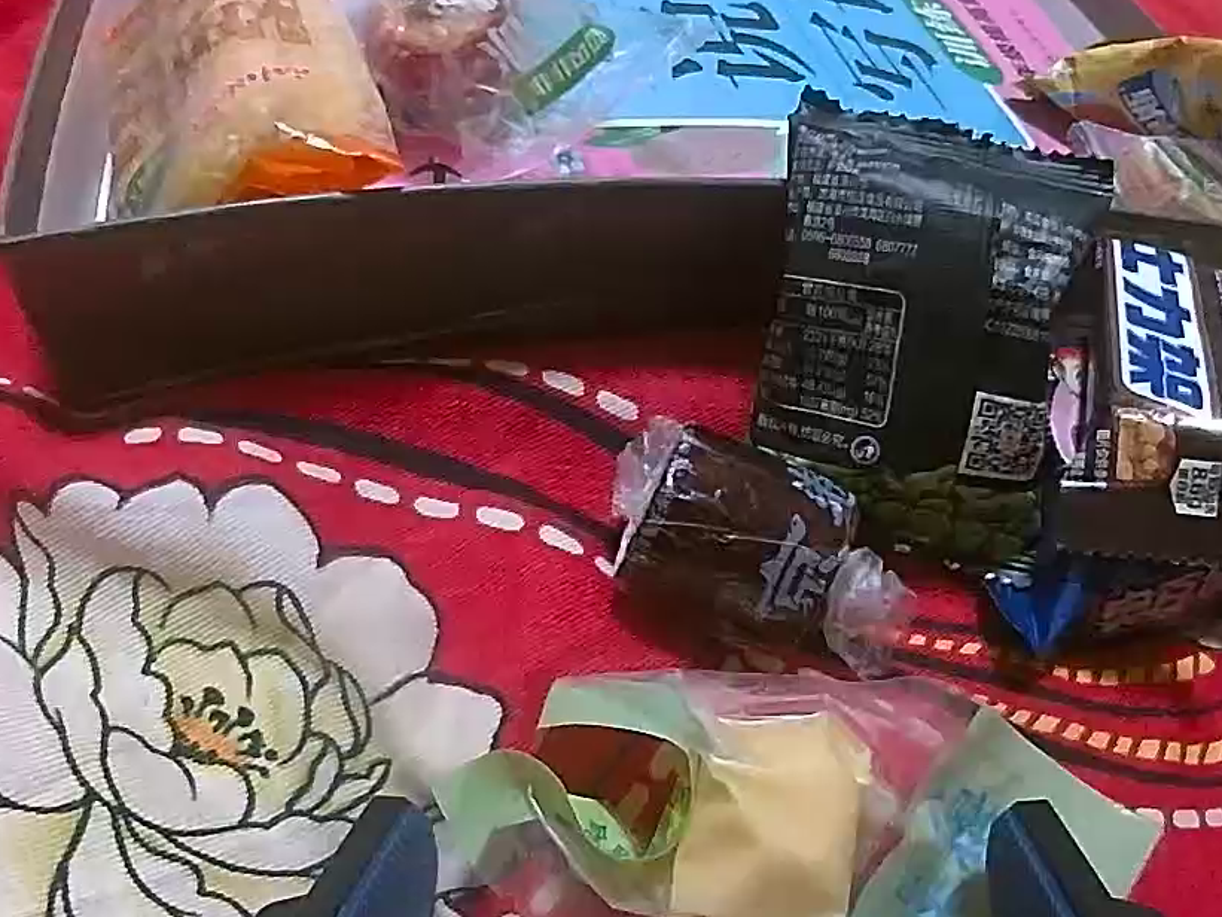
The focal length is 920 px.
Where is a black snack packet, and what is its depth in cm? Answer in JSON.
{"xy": [932, 246], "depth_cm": 12.5}
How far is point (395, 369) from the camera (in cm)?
13.4
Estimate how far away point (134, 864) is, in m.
0.089
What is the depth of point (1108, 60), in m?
0.211
